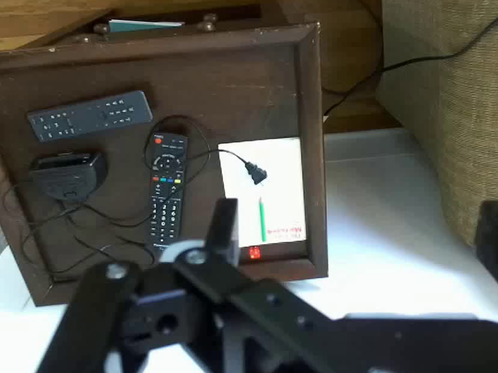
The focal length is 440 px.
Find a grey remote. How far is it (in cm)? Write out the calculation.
Pixel: (91, 115)
Endpoints: (32, 128), (148, 105)
Size in pixels = √((148 − 32)² + (128 − 105)²) = 118 px
Actual size ≈ 17.3 cm
Distance = focal length × actual size / size in pixels = 440 × 17.3 / 118 = 64.5 cm
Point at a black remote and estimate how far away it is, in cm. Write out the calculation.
Pixel: (167, 186)
Endpoints: (152, 191), (183, 191)
Size in pixels = 183 − 152 = 31 px
Actual size ≈ 4.6 cm
Distance = focal length × actual size / size in pixels = 440 × 4.6 / 31 = 65.3 cm
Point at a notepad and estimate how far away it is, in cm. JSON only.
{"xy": [275, 193], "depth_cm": 70.3}
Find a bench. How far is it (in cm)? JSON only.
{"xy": [239, 90], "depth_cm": 63.4}
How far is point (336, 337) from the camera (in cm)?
7.9
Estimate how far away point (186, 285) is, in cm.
10.8
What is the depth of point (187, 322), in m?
0.115
